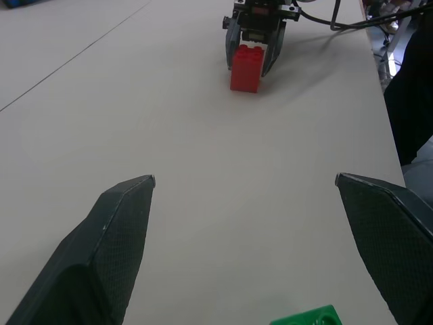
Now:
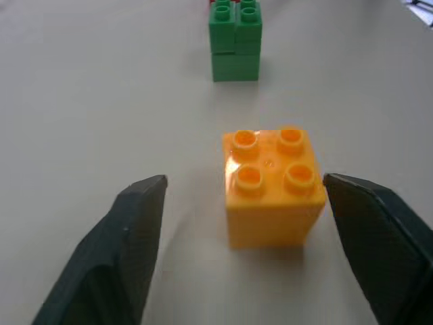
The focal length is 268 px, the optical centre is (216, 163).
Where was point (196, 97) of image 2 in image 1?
[195, 144]
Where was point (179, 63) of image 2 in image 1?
[195, 114]
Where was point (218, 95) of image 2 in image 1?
[210, 147]
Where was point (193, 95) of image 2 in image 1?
[193, 142]
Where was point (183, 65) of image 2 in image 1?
[197, 116]
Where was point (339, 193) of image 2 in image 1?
on the gripper
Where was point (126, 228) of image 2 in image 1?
on the gripper
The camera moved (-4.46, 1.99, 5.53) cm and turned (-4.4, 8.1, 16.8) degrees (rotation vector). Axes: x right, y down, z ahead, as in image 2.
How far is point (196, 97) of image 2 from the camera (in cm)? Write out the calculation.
Match in image 1: (195, 144)
Lens distortion: small
With the camera's turn undone = (195, 144) rotated by (4.4, -8.1, -16.8) degrees = (149, 136)
Parallax in x = 149 − 196 = -47 px
Pixels from centre = 149 − 216 = -67 px
Depth = (focal length × move right − pixels from centre × move ahead) / parallax = (268 × (-4.46) − (-67) × 5.53) / (-47) = (-1195.28 − (-370.51)) / (-47) = -824.77 / (-47) = 17.5 cm
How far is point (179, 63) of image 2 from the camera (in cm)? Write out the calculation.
Match in image 1: (195, 114)
Lens distortion: small
With the camera's turn undone = (195, 114) rotated by (4.4, -8.1, -16.8) degrees = (139, 105)
Parallax in y = 105 − 63 = 42 px
Pixels from centre = 105 − 163 = -58 px
Depth = (focal length × move down − pixels from centre × move ahead) / parallax = (268 × 1.99 − (-58) × 5.53) / 42 = (533.32 − (-320.74)) / 42 = 854.06 / 42 = 20.3 cm
